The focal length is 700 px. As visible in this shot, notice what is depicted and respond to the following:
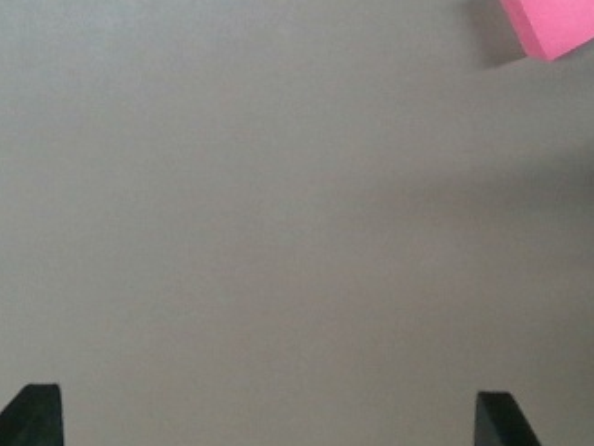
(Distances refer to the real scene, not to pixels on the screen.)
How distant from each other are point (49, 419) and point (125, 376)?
540 millimetres

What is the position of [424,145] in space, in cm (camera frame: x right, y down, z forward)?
(10.7, -6.5, 58.5)

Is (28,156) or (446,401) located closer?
(28,156)

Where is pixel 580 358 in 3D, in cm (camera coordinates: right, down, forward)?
(25.4, 12.0, 63.2)

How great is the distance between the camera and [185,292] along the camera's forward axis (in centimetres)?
63.9

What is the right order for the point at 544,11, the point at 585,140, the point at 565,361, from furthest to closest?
the point at 565,361
the point at 585,140
the point at 544,11

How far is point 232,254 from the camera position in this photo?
0.625m

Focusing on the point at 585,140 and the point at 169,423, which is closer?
the point at 585,140

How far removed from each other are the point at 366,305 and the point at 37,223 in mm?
301

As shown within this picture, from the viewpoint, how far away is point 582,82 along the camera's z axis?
560mm

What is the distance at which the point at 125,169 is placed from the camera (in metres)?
0.608

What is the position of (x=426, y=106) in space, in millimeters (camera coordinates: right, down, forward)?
(108, -97, 575)

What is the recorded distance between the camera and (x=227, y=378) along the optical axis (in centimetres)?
66.1

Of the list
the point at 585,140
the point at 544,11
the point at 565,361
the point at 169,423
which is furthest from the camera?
the point at 169,423

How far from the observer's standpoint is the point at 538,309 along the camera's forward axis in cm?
62.1

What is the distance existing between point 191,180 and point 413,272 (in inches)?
8.26

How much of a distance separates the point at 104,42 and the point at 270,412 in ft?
1.194

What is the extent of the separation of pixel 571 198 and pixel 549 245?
1.77 inches

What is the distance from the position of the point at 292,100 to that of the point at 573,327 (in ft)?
1.044

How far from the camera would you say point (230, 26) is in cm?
56.6

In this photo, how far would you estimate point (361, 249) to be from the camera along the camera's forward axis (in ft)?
2.019

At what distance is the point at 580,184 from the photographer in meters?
0.585

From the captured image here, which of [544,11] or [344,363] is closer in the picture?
[544,11]
